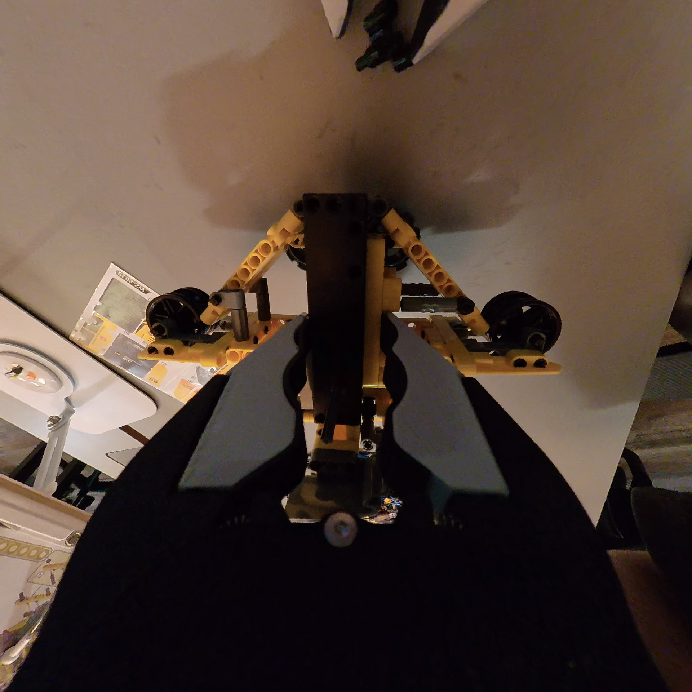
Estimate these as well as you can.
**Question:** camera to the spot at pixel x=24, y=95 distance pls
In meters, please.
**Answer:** 0.163

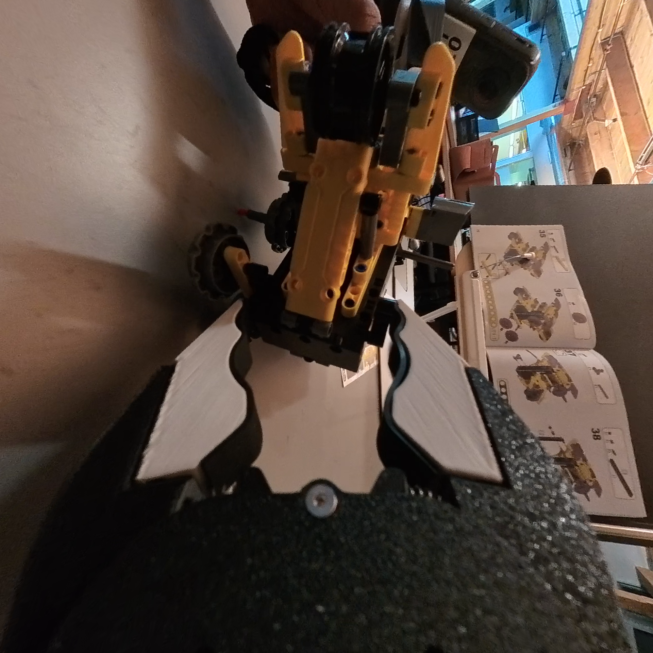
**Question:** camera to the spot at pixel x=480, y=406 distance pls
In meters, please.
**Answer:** 0.076

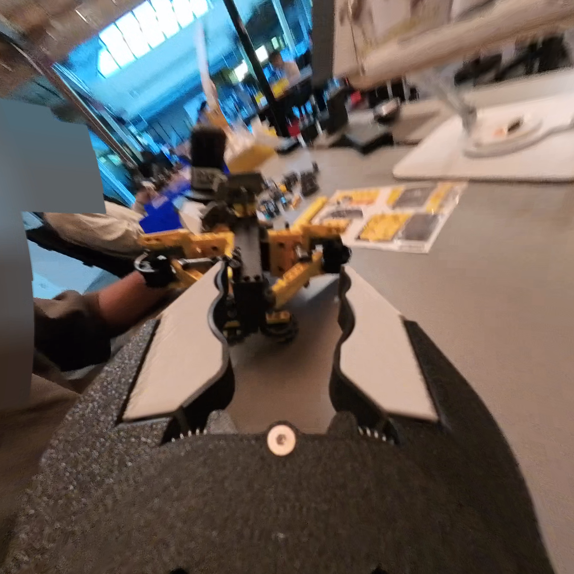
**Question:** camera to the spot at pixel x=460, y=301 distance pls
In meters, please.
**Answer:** 0.193

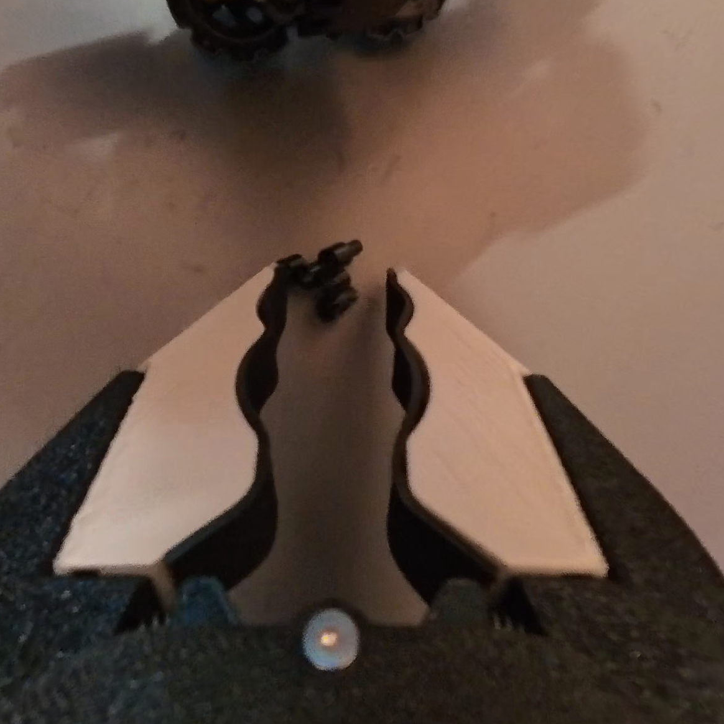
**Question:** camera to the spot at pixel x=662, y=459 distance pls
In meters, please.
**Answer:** 0.185

